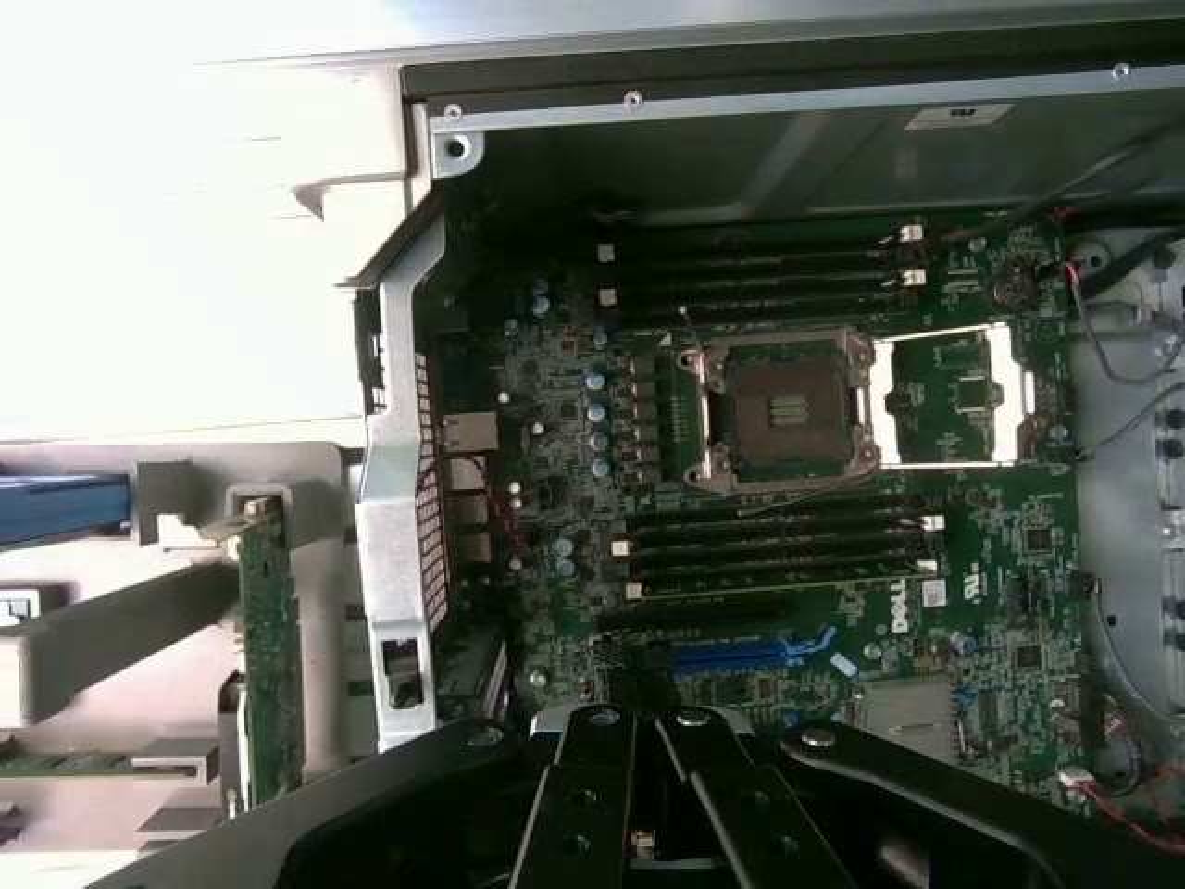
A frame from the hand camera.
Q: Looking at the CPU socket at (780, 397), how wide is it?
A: Best guess: 8.2 cm.
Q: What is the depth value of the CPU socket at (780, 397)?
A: The CPU socket at (780, 397) sits about 34.9 cm away.
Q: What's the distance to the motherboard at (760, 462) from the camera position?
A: Roughly 35.0 cm.
